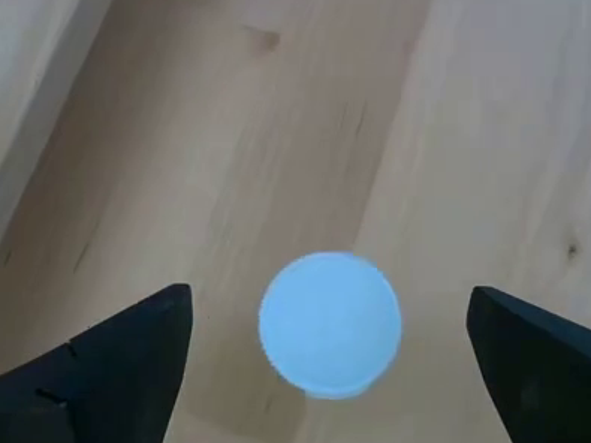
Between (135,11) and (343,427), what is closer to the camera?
(343,427)

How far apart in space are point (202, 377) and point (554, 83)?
15.2cm

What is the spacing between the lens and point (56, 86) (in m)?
0.127

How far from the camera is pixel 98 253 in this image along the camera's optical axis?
15.7cm

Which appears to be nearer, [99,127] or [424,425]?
[424,425]

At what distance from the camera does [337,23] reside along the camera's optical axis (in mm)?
174

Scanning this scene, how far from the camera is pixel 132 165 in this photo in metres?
0.164

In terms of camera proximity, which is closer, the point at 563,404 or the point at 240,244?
the point at 563,404

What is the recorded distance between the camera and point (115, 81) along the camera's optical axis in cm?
17.2

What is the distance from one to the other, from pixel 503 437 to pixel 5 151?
158 millimetres

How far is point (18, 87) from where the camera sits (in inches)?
4.89

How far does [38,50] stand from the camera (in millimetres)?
127

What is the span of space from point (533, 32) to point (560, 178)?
0.177 ft

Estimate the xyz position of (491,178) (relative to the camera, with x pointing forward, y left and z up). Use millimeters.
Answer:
(159, -64, 14)

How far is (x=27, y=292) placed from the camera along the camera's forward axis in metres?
0.154

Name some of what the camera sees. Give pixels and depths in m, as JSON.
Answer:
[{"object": "loose bottle", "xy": [329, 325], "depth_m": 0.091}]

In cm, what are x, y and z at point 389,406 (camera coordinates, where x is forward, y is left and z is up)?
(14.3, -2.8, -5.5)
